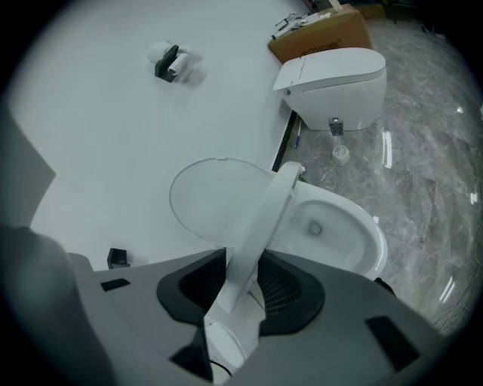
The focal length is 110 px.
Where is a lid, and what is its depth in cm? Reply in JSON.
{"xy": [215, 194], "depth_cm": 38.3}
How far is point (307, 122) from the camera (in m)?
0.740
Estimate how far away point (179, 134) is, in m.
0.499
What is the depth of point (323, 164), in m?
0.720
